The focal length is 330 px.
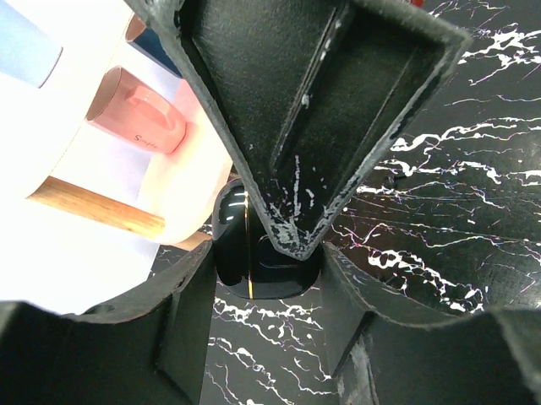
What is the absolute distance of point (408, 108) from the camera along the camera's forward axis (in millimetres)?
74

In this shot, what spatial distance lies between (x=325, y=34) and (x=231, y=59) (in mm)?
23

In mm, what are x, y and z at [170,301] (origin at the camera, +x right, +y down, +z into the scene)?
(-25, 23, 80)

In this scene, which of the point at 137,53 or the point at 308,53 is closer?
the point at 308,53

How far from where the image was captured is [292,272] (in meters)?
0.132

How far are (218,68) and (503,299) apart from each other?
38.5 cm

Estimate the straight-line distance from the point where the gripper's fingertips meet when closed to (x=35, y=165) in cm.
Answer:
23.5

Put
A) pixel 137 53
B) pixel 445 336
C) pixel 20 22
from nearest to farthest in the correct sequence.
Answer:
1. pixel 445 336
2. pixel 20 22
3. pixel 137 53

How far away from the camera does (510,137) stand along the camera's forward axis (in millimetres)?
388

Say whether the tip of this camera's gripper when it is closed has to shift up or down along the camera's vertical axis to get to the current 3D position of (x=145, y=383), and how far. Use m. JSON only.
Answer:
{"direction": "down", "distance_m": 0.017}

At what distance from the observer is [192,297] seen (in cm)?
9.5

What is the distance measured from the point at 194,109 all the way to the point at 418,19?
0.452 metres

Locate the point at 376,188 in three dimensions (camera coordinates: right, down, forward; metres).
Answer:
(0.151, -0.025, 0.473)

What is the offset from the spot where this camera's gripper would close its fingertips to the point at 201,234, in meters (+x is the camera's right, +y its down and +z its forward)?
(-0.097, 0.021, 0.316)

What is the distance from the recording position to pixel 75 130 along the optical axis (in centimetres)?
27.4

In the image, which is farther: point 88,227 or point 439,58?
point 88,227

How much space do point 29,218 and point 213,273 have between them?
59.1 centimetres

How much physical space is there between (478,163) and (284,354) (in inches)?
14.22

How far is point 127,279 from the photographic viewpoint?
0.717m

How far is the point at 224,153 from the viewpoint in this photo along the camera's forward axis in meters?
0.397

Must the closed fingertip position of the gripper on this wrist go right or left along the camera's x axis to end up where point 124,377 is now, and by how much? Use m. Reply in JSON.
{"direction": "left", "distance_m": 0.024}

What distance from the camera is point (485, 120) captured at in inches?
16.26

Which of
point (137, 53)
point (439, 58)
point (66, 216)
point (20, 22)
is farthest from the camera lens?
point (137, 53)

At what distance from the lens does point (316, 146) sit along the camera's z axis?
0.089 m

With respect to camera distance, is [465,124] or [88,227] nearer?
[465,124]

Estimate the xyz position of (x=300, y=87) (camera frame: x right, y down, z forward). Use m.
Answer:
(0.007, -0.029, 0.082)

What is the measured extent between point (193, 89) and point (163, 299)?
0.052m
